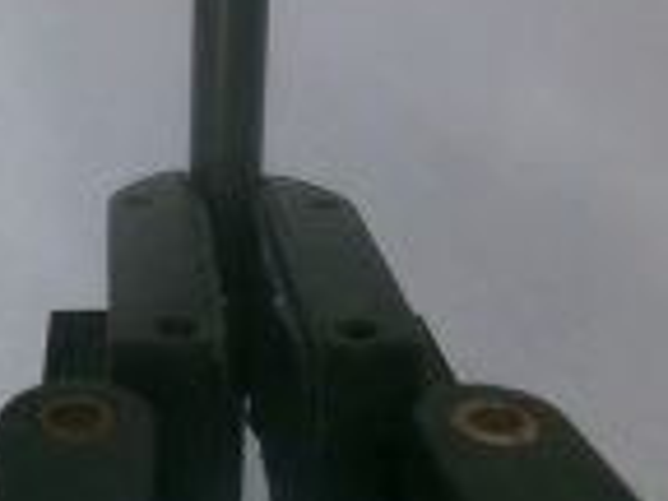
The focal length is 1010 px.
Operator: Can you see whether the spot at pixel <113, 470> or the spot at pixel <475, 308> is farther from the camera?
Robot: the spot at pixel <475, 308>
Operator: The spot at pixel <572, 53> is further than the spot at pixel <480, 475> by how much in centimetres?
Robot: roughly 9.9 centimetres
Operator: How far is the spot at pixel <299, 20> away from the spot at pixel <475, 308> in centimetres?
Robot: roughly 5.3 centimetres
